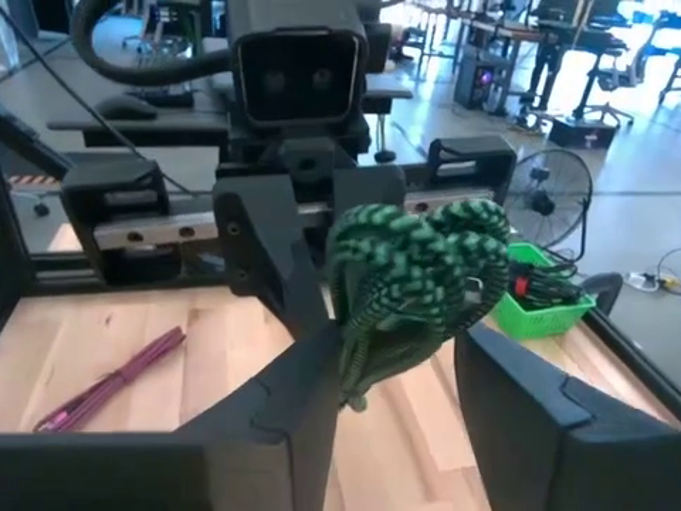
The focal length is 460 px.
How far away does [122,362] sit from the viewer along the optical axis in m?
0.500

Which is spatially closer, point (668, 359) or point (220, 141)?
point (220, 141)

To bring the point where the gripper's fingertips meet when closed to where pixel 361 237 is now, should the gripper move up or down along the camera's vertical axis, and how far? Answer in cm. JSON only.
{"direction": "up", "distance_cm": 2.3}

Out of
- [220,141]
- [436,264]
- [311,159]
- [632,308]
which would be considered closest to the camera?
[436,264]

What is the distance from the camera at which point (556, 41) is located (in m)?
4.192

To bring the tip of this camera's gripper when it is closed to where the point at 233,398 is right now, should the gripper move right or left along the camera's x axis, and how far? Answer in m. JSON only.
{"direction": "left", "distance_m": 0.030}

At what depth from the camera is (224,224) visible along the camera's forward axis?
7.05 inches

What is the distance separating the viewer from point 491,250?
0.091 metres

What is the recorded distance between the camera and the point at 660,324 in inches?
79.69

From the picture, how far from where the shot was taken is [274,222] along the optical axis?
0.558 feet

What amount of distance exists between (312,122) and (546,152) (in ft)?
7.811

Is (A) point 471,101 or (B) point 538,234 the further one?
(A) point 471,101

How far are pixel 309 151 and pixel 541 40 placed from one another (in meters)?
4.870

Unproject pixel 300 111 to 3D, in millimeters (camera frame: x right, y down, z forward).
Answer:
(-17, -60, 194)

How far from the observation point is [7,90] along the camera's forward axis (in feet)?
12.948

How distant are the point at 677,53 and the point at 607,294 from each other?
5.674 metres

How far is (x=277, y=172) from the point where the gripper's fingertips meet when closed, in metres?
0.109

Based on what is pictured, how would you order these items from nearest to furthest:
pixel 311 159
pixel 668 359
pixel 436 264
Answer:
pixel 436 264 < pixel 311 159 < pixel 668 359

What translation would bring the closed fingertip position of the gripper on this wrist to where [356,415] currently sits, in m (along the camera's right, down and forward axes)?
(0.002, 0.143, 0.359)

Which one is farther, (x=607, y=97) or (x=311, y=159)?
(x=607, y=97)

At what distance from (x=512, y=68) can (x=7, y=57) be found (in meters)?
4.930

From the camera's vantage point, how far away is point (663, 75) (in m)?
4.980

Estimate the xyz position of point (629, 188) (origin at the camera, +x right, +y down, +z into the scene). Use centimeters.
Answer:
(219.4, -51.1, 340.2)

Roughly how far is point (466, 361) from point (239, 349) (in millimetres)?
464

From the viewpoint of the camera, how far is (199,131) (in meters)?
0.999

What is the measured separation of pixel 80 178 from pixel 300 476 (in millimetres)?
149

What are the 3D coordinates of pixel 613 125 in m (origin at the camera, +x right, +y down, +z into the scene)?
(2.692, -1.278, 4.422)
